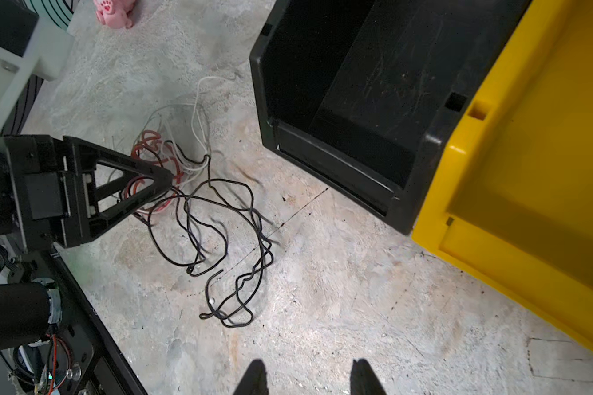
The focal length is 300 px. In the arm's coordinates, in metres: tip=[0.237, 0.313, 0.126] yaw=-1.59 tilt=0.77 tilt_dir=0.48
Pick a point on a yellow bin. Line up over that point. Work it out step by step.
Yellow bin: pixel (574, 201)
Where the gripper would land: (378, 317)
Offset right in the image ≈ 0.109 m
Offset up in the image ≈ 0.063 m
Image right, in the arm's axes = (cos(yaw), sin(yaw)) = (cos(-1.59), sin(-1.59)) = (-0.019, -1.000)
Image up, in the arm's axes = (-sin(yaw), cos(yaw)) = (1.000, -0.019)
Move = offset right · image right + offset up · image up = 0.109 · (-0.019, -1.000) + 0.063 · (1.000, -0.019) = (0.061, -0.110) m
Target = tip + move = (0.237, 0.313) + (0.061, -0.110) = (0.298, 0.203) m
Distance to move = √(0.061² + (-0.110)²) = 0.126 m
Lined up before moving (within 0.02 m)? 0.126 ≥ 0.02, so no
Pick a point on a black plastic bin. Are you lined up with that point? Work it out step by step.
Black plastic bin: pixel (393, 21)
Where the gripper would land: (378, 317)
Offset right in the image ≈ 0.022 m
Offset up in the image ≈ 0.195 m
Image right, in the arm's axes = (cos(yaw), sin(yaw)) = (cos(-1.59), sin(-1.59)) = (-0.019, -1.000)
Image up, in the arm's axes = (-sin(yaw), cos(yaw)) = (1.000, -0.019)
Move = offset right · image right + offset up · image up = 0.022 · (-0.019, -1.000) + 0.195 · (1.000, -0.019) = (0.195, -0.026) m
Target = tip + move = (0.237, 0.313) + (0.195, -0.026) = (0.432, 0.287) m
Distance to move = √(0.195² + (-0.026)²) = 0.197 m
Lined up (within 0.02 m)? 0.197 ≥ 0.02, so no
